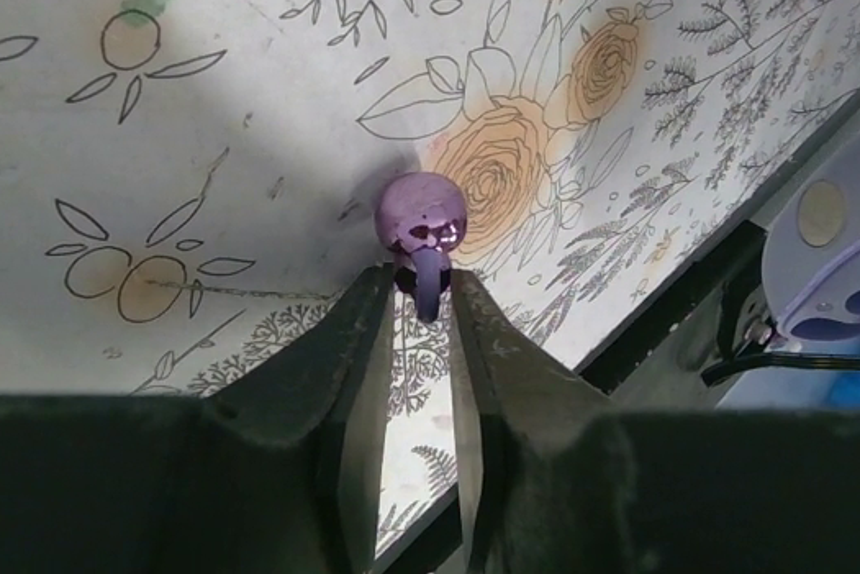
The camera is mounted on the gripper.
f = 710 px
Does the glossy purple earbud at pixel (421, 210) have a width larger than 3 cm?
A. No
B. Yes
A
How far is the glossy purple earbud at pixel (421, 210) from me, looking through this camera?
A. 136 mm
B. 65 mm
A
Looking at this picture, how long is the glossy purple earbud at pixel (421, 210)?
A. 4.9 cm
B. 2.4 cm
B
